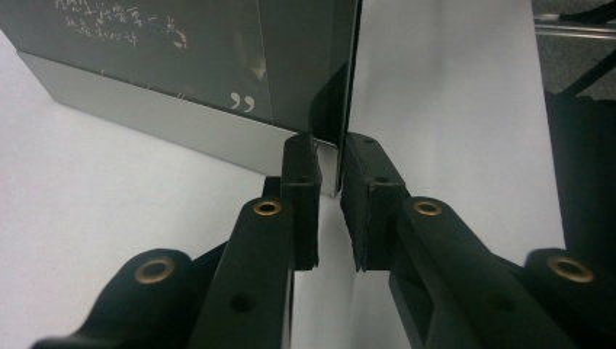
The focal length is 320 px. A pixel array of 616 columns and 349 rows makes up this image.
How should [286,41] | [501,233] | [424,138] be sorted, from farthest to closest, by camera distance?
[424,138] > [501,233] > [286,41]

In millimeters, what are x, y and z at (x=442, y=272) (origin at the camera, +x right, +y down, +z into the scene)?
(24, 17, 56)

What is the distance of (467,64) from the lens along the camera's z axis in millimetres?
149

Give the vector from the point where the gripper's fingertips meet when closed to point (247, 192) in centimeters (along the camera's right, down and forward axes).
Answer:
(-2.9, 1.2, 1.7)

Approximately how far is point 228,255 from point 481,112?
0.125 metres

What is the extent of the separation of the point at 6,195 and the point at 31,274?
45mm

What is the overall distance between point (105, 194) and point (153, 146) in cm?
2.9

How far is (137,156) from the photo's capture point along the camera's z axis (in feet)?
0.476

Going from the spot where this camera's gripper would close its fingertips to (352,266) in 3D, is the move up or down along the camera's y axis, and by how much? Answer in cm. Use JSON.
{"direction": "down", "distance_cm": 3.8}

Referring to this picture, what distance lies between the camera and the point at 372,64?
6.07 inches

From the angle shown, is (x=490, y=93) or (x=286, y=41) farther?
(x=490, y=93)

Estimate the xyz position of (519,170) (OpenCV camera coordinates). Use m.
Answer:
(0.083, -0.002, 0.122)

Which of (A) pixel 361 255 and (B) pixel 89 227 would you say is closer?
(A) pixel 361 255

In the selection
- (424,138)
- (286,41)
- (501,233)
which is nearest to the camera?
(286,41)

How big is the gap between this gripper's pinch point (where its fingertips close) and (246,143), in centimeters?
3.0

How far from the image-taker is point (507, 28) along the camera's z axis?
156 millimetres

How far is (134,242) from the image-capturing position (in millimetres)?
126

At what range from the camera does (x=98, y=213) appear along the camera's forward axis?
0.439 feet

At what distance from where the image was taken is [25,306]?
119mm

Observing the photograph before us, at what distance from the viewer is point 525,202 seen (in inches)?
4.60

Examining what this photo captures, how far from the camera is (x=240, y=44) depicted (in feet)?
0.295

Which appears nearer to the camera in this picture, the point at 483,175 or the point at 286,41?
the point at 286,41

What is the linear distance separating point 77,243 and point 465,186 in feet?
0.517

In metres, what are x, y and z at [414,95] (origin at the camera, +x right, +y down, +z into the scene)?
(0.049, -0.036, 0.144)

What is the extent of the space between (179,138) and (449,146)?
116 mm

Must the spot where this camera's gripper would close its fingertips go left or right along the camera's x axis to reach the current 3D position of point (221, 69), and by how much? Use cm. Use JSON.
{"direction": "left", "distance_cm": 3.2}

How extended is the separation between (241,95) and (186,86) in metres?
0.022
